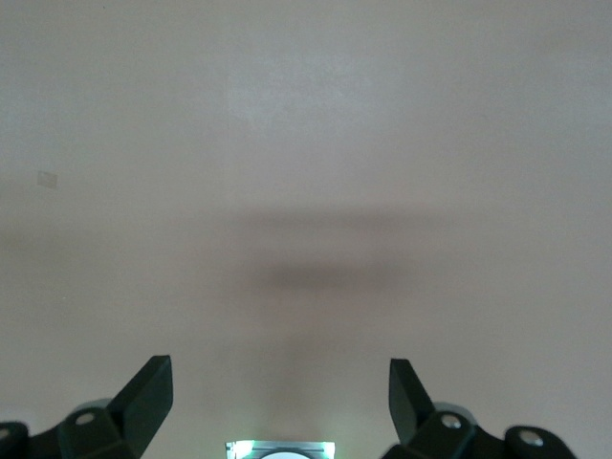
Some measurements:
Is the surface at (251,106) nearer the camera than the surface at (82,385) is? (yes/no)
Yes
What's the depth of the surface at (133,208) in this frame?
I'd say 568mm.
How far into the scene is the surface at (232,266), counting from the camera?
Its depth is about 587mm.
